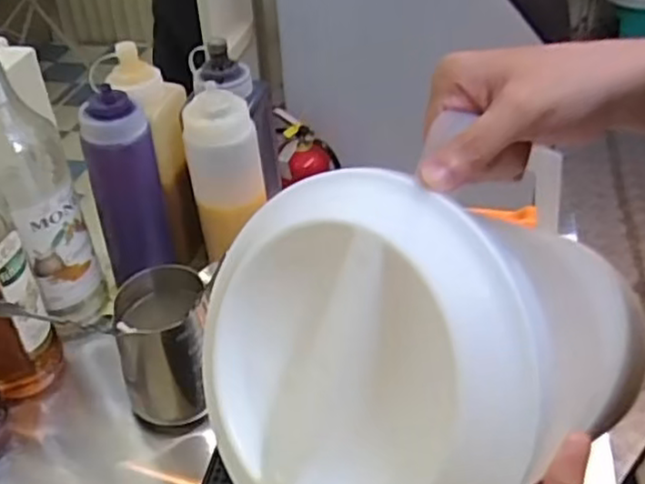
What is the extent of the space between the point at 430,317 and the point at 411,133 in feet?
5.021

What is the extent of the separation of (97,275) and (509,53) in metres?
0.509

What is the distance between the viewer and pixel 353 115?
1.705 m

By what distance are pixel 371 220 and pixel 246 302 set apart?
7.1cm

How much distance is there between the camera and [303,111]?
1.690m

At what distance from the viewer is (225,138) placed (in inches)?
23.00

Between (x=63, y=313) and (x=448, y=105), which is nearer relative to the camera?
(x=448, y=105)

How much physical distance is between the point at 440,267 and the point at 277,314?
7.9cm

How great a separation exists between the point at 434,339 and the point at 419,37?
136.5cm

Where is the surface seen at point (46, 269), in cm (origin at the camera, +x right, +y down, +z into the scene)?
(-25.9, 2.6, 64.3)

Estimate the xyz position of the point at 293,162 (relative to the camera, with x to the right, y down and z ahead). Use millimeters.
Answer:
(-67, -182, 1572)

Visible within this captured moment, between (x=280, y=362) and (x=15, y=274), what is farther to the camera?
(x=15, y=274)

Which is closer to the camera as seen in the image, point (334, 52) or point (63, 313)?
point (63, 313)

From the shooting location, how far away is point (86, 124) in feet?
1.934

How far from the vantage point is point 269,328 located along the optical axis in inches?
11.95

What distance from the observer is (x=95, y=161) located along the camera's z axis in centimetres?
60.7

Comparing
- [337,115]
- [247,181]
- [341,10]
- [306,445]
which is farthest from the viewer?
[337,115]

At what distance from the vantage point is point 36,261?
2.094 ft

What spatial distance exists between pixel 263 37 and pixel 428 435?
1.454m

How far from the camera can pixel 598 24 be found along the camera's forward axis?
2499mm

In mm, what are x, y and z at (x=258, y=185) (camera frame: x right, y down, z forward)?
(-61, -54, 654)

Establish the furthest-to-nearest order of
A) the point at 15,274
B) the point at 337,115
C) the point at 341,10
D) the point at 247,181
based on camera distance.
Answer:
the point at 337,115
the point at 341,10
the point at 247,181
the point at 15,274

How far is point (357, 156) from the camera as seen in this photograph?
5.922ft
